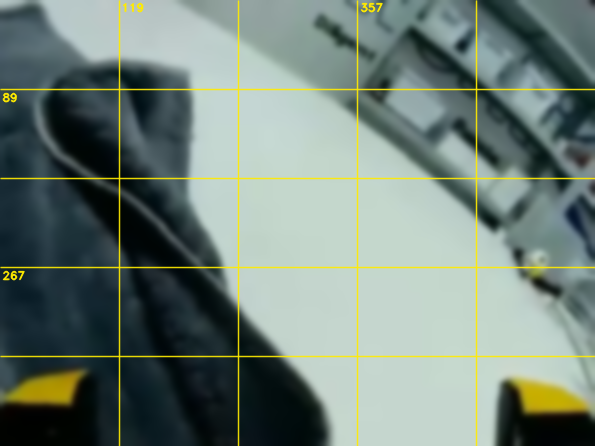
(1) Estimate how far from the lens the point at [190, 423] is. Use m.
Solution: 0.15
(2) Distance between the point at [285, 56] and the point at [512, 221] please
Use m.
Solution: 2.05
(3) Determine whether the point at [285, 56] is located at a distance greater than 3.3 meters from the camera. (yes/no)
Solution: No.
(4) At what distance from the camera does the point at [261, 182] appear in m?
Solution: 0.40
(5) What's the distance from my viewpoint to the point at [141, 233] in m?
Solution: 0.19
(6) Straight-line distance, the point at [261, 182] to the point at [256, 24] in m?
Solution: 2.56
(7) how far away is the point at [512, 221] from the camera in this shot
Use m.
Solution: 2.12
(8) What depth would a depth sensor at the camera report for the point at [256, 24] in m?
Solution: 2.46
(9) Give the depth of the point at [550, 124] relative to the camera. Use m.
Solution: 2.28
